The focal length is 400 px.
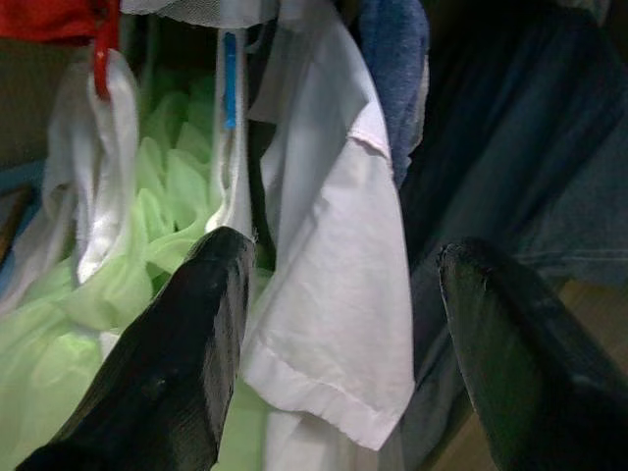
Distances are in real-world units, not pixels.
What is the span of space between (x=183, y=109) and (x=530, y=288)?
1.084 ft

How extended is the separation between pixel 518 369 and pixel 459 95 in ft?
1.36

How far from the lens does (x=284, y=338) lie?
0.22m

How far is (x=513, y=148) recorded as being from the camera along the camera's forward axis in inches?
14.34

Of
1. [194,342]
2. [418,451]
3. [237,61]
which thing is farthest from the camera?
[418,451]

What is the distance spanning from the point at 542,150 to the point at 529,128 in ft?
0.08

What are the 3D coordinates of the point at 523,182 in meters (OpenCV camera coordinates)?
(0.191, -0.046, 0.358)

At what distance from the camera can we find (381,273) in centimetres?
21.6

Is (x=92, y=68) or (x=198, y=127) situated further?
(x=198, y=127)

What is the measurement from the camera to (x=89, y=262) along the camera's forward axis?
267mm

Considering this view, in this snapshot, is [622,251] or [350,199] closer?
[350,199]

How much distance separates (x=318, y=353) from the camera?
0.22 m

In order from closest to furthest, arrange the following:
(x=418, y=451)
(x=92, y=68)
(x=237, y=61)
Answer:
(x=92, y=68)
(x=237, y=61)
(x=418, y=451)

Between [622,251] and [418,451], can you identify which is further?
[418,451]

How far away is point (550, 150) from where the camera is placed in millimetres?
335

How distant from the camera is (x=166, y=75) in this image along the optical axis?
0.35 metres

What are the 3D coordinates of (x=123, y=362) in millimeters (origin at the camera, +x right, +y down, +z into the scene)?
(-28, 19, 59)

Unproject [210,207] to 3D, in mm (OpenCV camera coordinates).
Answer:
(-75, -18, 292)

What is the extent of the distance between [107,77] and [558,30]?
0.35 meters

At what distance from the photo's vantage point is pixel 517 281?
0.242ft

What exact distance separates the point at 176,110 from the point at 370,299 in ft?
0.76

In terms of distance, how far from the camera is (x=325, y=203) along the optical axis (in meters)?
0.22
